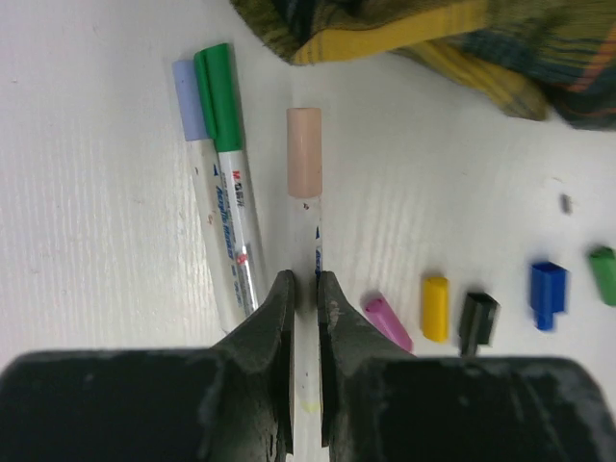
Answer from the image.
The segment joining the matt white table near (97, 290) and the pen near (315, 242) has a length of 109 mm.
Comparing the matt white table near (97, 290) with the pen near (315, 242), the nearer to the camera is the pen.
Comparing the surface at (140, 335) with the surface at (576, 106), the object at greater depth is the surface at (140, 335).
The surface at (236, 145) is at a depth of 153 mm.
